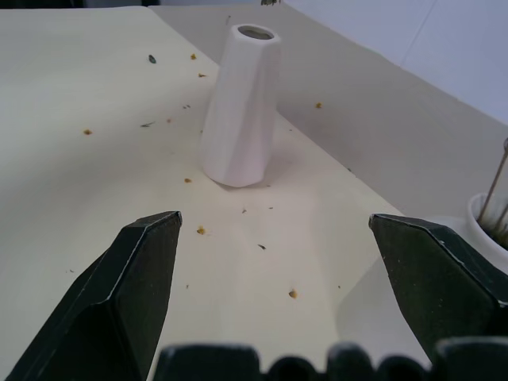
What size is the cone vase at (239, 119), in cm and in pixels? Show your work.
Physical span ≈ 14.9 cm
Endpoints: (228, 185), (256, 25)
Span in the image = √((256 - 228)² + (185 - 25)²) = 162 px
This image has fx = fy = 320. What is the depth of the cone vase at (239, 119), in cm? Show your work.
Depth = focal length · physical span / span in the image = 320 · 14.9 / 162 = 29.4 cm
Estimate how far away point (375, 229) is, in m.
0.101
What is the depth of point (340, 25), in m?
0.735
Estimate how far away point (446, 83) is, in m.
0.614
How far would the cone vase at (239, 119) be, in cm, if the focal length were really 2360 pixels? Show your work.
Depth = focal length · physical span / span in the image = 2360 · 14.9 / 162 = 217.1 cm
